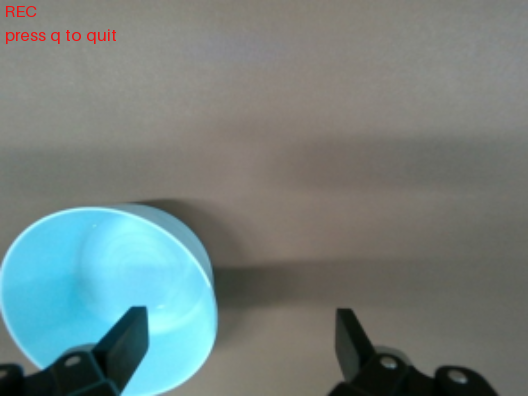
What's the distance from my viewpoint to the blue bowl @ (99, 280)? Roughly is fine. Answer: Seen from the camera, the blue bowl @ (99, 280) lies at a depth of 22 cm.
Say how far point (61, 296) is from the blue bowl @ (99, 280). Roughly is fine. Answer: Straight-line distance, point (61, 296) to the blue bowl @ (99, 280): 2 cm.
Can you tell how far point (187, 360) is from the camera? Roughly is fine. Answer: From the lens, point (187, 360) is about 19 cm away.
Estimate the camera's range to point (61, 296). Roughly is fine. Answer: The camera sees point (61, 296) at a depth of 20 cm.
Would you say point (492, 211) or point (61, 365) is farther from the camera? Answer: Looking at point (492, 211) and point (61, 365), the one further back is point (492, 211).
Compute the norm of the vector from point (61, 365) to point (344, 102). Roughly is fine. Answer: Going straight from point (61, 365) to point (344, 102) covers 17 cm.
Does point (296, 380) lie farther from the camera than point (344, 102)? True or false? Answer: True
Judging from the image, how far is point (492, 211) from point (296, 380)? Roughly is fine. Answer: Point (492, 211) and point (296, 380) are 18 cm apart.
